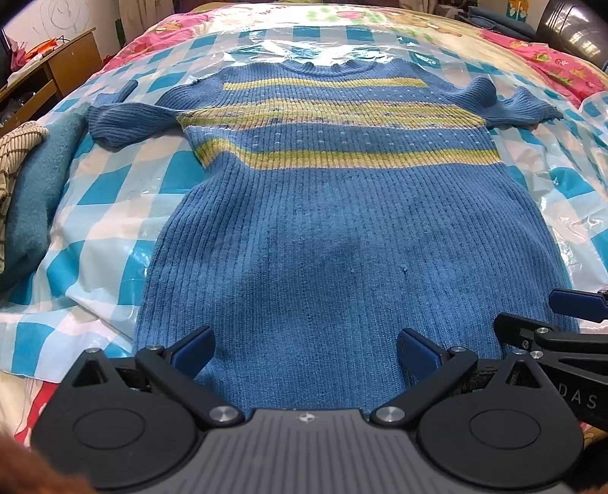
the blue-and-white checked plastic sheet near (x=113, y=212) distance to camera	21.5 centimeters
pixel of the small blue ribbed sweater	(x=334, y=227)
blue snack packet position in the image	not in view
